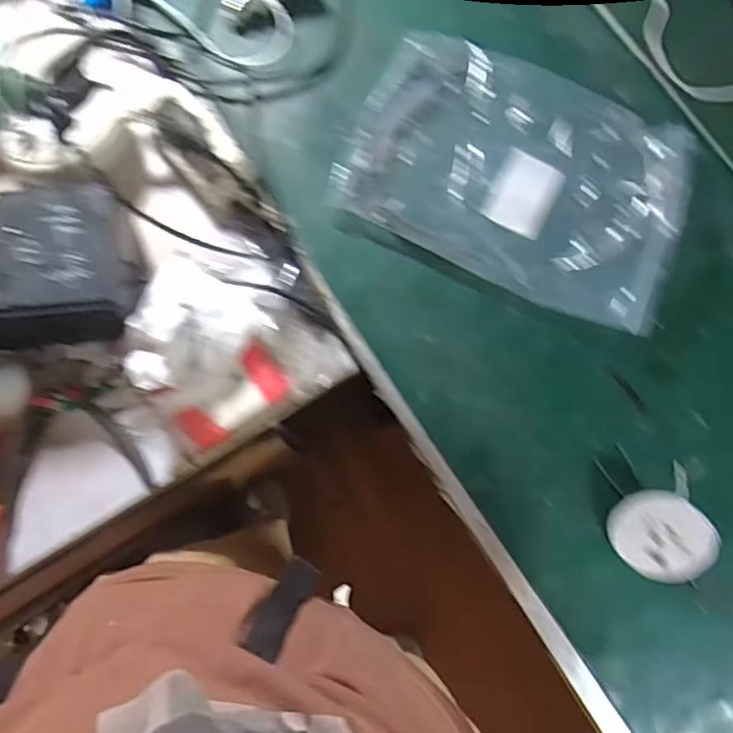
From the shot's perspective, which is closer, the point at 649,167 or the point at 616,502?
the point at 616,502

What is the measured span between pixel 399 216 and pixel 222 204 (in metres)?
0.17

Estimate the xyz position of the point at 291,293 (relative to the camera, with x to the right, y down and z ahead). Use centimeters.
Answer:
(-6.9, -6.7, 53.2)

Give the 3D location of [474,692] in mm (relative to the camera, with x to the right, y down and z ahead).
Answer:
(222, 670, 1191)

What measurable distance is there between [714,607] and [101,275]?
0.59 meters

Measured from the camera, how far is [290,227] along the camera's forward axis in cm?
56.2

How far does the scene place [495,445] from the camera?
530mm

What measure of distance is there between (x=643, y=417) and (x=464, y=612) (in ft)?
2.72

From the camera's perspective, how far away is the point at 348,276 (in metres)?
0.55

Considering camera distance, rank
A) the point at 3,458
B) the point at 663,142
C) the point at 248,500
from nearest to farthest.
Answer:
the point at 3,458, the point at 663,142, the point at 248,500

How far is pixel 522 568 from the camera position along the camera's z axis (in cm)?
50.7

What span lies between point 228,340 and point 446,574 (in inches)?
36.04

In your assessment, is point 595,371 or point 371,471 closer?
point 595,371

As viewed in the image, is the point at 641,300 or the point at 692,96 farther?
the point at 692,96

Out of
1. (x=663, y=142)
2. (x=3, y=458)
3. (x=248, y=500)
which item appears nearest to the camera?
(x=3, y=458)

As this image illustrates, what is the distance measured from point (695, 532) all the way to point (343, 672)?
0.32 meters

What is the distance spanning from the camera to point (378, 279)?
0.55m

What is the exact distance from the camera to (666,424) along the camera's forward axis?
531 millimetres

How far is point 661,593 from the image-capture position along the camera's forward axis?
498 mm

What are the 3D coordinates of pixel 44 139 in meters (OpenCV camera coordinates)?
(-0.292, -0.206, 0.524)

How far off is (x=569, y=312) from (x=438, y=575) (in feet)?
2.81

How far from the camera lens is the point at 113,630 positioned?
1.130 feet

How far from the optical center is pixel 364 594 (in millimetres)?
1245
